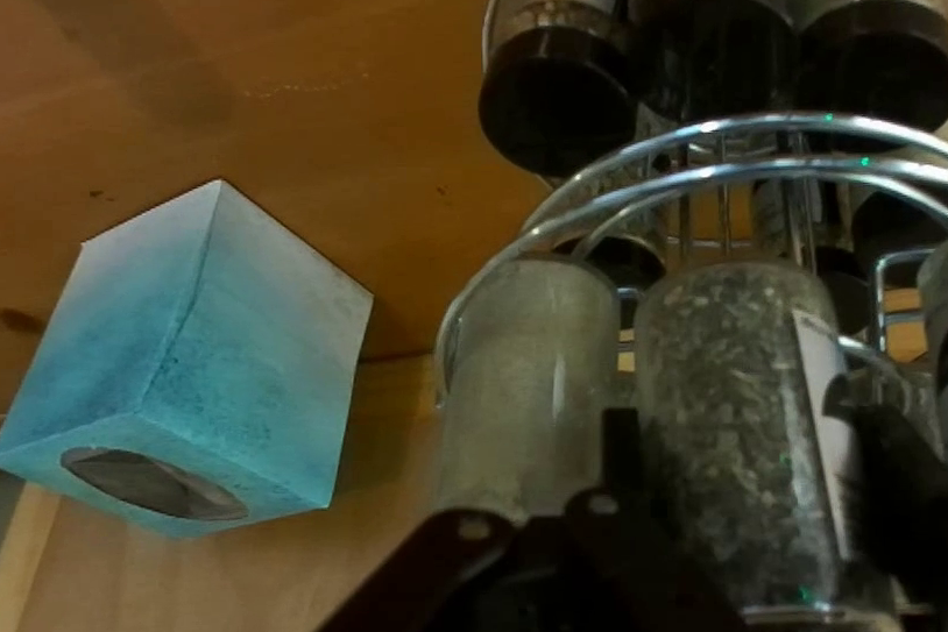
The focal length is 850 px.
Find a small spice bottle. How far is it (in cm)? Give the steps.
Pixel: (532, 368)
Opposite edges: (449, 375), (610, 400)
Size in the image = √((610 − 449)² + (400 − 375)²) = 163 px
True size ≈ 4.2 cm
Depth = focal length × true size / size in the image = 850 × 4.2 / 163 = 21.9 cm
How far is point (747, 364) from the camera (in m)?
0.149
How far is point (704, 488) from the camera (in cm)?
14.1
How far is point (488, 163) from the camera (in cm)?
39.8
